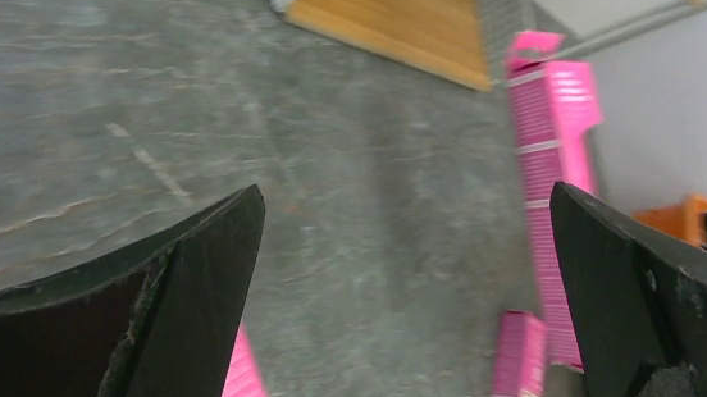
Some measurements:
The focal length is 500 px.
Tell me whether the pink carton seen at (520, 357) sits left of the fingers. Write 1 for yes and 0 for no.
0
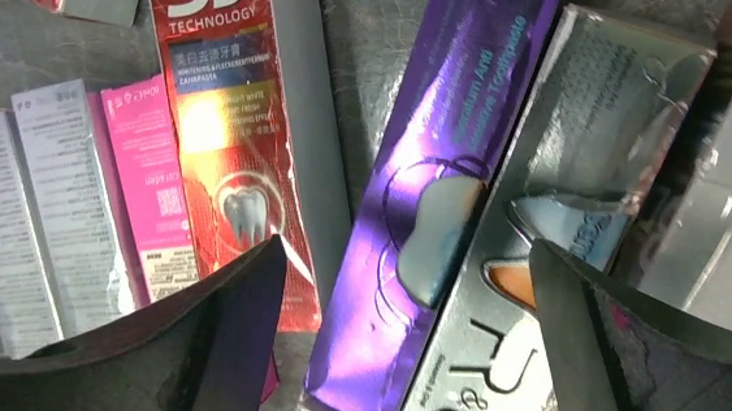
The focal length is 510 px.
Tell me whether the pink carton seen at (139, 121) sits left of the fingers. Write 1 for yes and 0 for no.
1
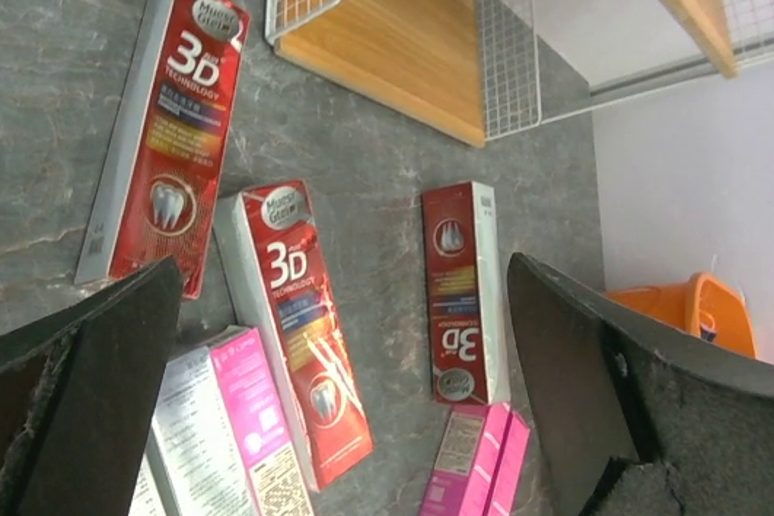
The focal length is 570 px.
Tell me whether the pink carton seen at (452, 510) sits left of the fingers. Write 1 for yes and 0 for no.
0
